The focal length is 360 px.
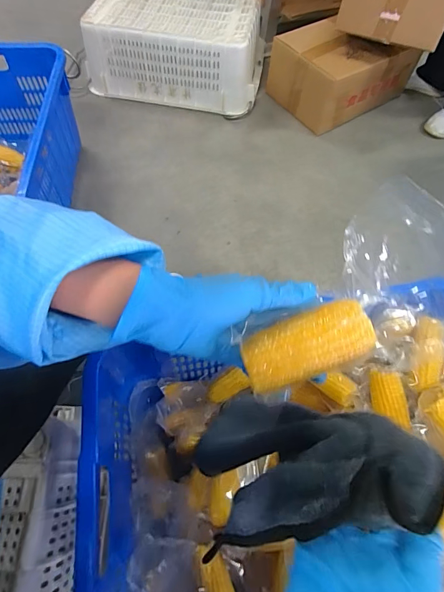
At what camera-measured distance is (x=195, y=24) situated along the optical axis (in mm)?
991

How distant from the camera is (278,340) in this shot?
0.932 feet

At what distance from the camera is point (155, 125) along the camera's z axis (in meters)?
1.118

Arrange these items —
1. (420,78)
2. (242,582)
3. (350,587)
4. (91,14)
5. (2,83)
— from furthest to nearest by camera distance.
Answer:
(420,78)
(91,14)
(2,83)
(242,582)
(350,587)

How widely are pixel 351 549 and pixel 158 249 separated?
0.236 metres

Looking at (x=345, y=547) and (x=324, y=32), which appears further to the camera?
(x=324, y=32)

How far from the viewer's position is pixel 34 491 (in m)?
0.522

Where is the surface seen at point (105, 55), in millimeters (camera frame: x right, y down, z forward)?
(-392, -818, 1044)

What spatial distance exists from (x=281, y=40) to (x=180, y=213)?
69.4 centimetres

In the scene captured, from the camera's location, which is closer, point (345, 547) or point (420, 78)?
point (345, 547)

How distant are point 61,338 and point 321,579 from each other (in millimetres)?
236

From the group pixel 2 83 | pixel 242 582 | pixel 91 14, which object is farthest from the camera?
pixel 91 14

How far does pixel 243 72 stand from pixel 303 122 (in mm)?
271

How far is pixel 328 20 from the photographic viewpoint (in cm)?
103.9

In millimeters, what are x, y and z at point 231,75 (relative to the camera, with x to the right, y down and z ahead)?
(30, -733, 1031)

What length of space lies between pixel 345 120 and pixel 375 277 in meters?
1.091

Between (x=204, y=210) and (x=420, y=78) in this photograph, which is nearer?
(x=204, y=210)

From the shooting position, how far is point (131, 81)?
1.118m

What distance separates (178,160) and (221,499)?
885 millimetres

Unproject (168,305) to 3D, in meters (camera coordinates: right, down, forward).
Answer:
(-0.039, 0.001, 0.266)

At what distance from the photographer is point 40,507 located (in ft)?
1.723

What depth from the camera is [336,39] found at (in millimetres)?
1009

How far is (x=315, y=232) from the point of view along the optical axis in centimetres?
96.7
